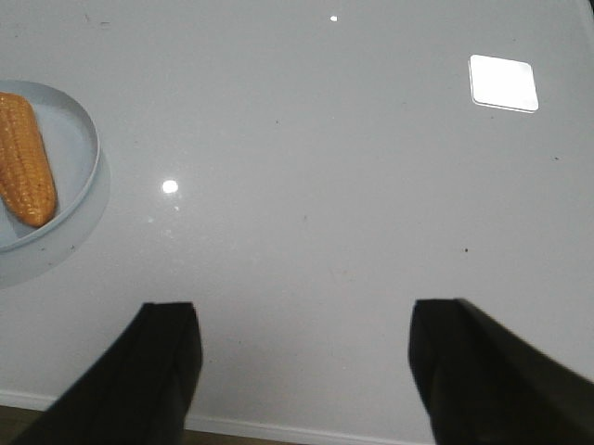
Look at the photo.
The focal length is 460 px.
Operator: What's the straight distance from the corn at <23, 158> over to the plate at <79, 149>?
(1) 13 cm
(2) 9 cm
(3) 6 cm
(4) 4 cm
Robot: (3) 6 cm
Operator: Does the point at <177, 253> appear closer to the camera than the point at <335, 82> in this picture?
(1) No
(2) Yes
Robot: (2) Yes
Operator: How far do you reckon the point at <398, 38> is from the point at <522, 285>?
(1) 22 cm
(2) 32 cm
Robot: (2) 32 cm
Operator: What's the camera depth reading for the corn at <23, 158>?
(1) 38 cm
(2) 26 cm
Robot: (1) 38 cm
